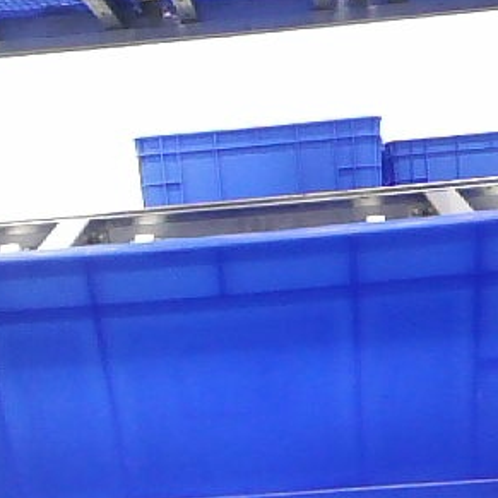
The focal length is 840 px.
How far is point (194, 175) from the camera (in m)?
1.48
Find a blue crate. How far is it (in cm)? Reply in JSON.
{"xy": [288, 160], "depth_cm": 147.5}
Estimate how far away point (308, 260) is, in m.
0.44
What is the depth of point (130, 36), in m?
1.99
